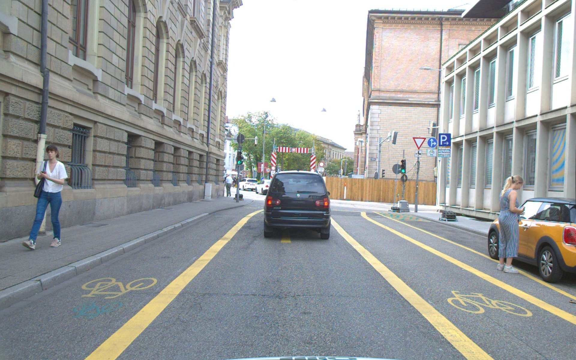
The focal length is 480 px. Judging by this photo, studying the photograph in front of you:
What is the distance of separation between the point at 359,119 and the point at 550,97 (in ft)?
204

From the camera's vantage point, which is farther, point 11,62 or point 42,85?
point 42,85

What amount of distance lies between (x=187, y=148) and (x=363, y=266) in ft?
60.0

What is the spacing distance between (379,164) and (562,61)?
29842mm

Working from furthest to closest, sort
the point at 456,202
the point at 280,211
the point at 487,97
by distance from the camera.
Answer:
the point at 456,202, the point at 487,97, the point at 280,211

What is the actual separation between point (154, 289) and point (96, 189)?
7898mm

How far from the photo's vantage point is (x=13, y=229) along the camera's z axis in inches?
370

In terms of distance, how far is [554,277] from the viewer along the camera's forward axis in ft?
27.5

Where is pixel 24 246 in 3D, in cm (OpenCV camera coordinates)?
(-492, 121, 888)

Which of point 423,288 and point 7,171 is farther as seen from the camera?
point 7,171

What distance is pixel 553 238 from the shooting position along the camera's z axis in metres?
8.51

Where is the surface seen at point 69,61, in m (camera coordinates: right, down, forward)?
(-5.44, -2.69, 11.80)

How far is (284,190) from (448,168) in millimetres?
19720

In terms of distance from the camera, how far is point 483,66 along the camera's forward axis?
2371 centimetres

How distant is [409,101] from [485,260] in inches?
1578

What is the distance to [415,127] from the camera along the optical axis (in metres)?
48.9

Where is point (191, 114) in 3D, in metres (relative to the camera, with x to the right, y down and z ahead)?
(-5.76, -3.42, 27.63)

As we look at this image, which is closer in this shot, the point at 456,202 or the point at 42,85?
the point at 42,85

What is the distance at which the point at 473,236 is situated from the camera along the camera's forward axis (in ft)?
51.2

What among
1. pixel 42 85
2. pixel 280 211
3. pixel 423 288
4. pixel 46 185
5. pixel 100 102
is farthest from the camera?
pixel 100 102

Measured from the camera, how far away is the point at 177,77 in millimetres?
24334

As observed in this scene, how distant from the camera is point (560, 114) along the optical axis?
1658cm

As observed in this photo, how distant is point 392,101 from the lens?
48.9 meters
